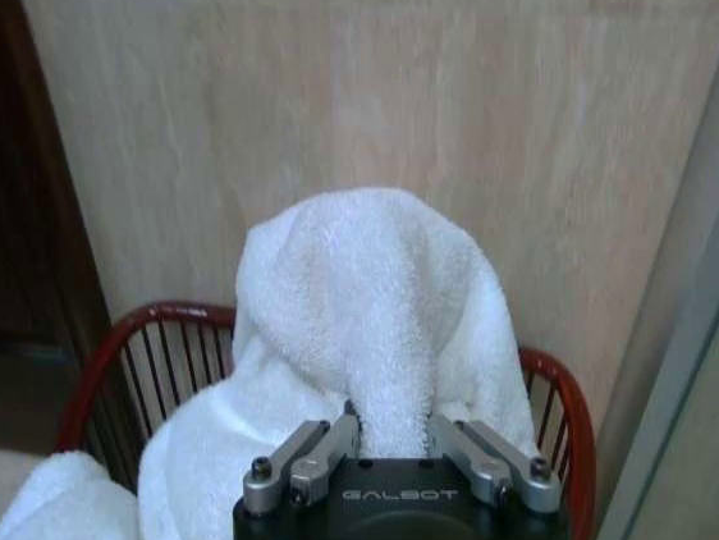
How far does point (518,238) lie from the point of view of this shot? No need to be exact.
approx. 33 cm

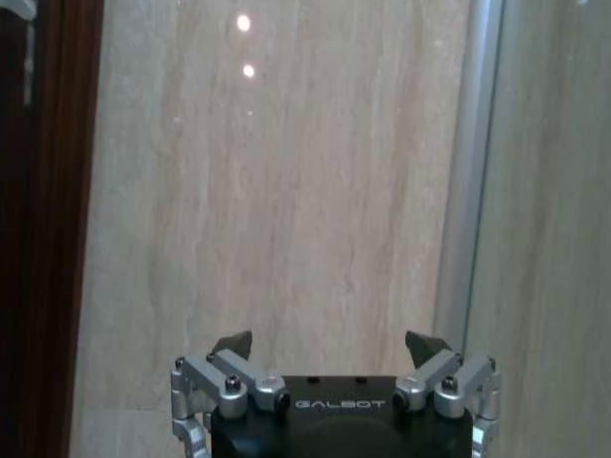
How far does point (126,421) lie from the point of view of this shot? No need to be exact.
approx. 43 cm

